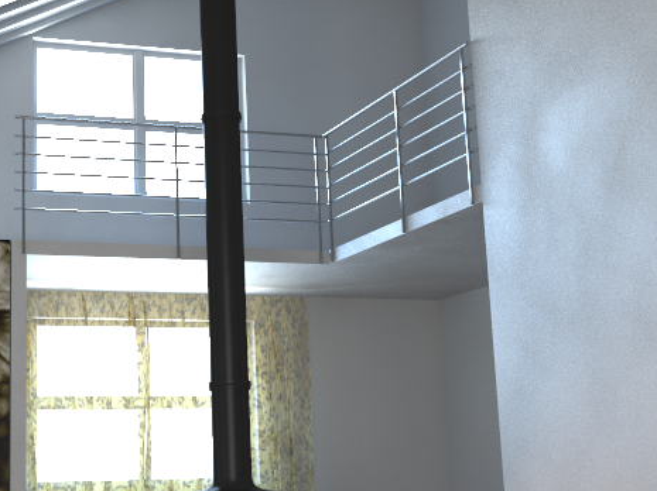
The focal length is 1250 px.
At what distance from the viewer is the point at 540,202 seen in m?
7.39

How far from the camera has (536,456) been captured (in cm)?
735

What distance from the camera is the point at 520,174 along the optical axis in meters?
7.59

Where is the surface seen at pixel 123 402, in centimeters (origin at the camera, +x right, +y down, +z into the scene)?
(-259, 200, 1573)

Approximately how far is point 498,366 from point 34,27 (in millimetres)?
5591

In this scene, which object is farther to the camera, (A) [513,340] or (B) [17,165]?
(B) [17,165]

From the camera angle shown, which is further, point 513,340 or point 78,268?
point 78,268

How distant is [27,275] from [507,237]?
4157 mm

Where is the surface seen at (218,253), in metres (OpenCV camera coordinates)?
(-0.65, 0.05, 7.36)

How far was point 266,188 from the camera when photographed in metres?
11.8

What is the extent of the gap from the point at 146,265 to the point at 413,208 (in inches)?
139

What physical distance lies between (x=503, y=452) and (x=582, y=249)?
141 centimetres

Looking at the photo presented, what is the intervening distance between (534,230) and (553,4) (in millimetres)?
1296

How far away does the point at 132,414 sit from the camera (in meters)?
15.4

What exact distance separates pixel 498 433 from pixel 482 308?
1130mm

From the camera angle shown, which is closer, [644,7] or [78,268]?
[644,7]

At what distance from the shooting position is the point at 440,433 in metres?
12.0

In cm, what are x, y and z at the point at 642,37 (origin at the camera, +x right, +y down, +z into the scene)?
(158, -106, 661)

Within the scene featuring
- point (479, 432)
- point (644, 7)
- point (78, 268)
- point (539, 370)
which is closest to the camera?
point (644, 7)

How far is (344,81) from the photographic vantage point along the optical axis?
12340 millimetres

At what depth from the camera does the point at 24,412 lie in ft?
28.9

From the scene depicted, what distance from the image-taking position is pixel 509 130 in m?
7.71

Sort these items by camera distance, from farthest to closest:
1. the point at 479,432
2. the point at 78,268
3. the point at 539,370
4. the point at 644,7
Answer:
the point at 479,432 > the point at 78,268 > the point at 539,370 > the point at 644,7
